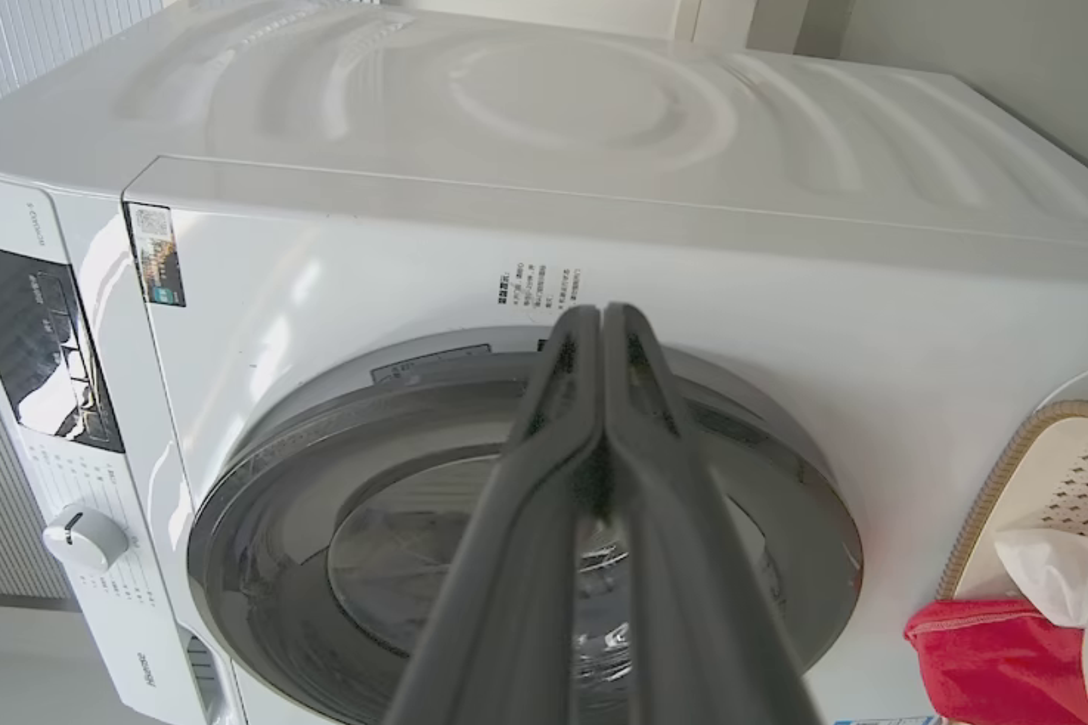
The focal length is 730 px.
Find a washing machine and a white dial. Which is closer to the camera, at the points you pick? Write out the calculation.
Washing machine: pixel (281, 219), depth ~ 40.5 cm
White dial: pixel (84, 539), depth ~ 53.3 cm
Depths: 40.5 < 53.3
Closer to the camera: washing machine
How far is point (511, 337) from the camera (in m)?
0.44
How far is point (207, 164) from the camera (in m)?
0.44
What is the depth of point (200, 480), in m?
0.51
